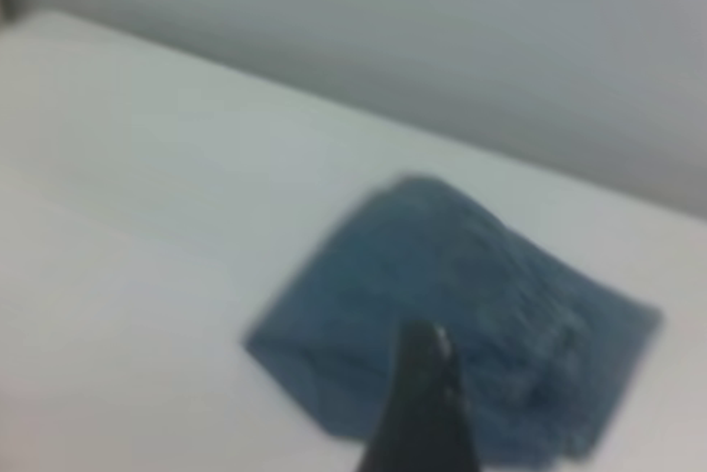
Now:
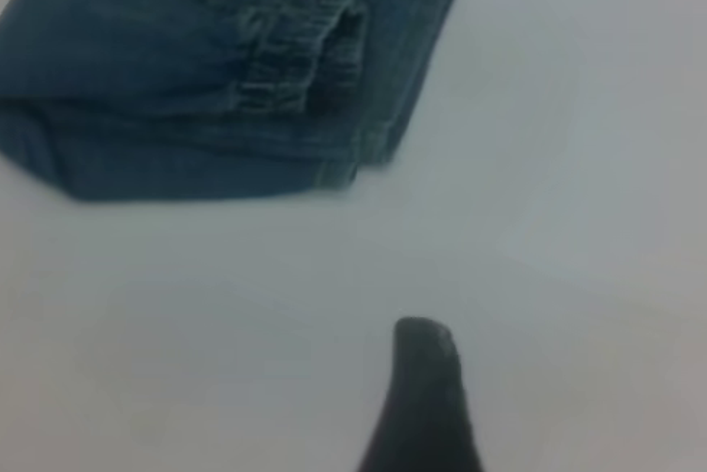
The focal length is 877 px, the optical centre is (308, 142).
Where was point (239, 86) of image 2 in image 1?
[476, 372]
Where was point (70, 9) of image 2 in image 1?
[348, 279]
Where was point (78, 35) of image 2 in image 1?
[352, 302]
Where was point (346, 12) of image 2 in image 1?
[570, 327]
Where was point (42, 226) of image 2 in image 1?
[303, 452]
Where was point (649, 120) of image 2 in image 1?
out of view
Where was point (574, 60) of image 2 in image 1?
out of view
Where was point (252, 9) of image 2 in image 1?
[490, 308]
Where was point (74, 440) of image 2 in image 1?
out of view
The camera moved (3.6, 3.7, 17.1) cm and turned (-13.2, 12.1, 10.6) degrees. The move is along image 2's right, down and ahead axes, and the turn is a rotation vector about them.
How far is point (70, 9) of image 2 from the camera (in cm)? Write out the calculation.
Same point in image 1: (348, 279)
Lens distortion: small
Corrected for the turn = (348, 279) rotated by (13.2, -12.1, -10.6) degrees = (168, 84)
Shift in x = 168 − 70 = 98 px
Pixels from centre = 168 − 308 = -140 px
Depth = (focal length × move right − pixels from centre × move ahead) / shift = (877 × 3.6 − (-140) × 17.1) / 98 = (3157.2 − (-2394)) / 98 = 5551.2 / 98 = 56.6 cm
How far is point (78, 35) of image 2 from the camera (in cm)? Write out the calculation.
Same point in image 1: (352, 302)
Lens distortion: small
Corrected for the turn = (352, 302) rotated by (13.2, -12.1, -10.6) degrees = (176, 106)
Shift in x = 176 − 78 = 98 px
Pixels from centre = 176 − 308 = -132 px
Depth = (focal length × move right − pixels from centre × move ahead) / shift = (877 × 3.6 − (-132) × 17.1) / 98 = (3157.2 − (-2257.2)) / 98 = 5414.4 / 98 = 55.2 cm
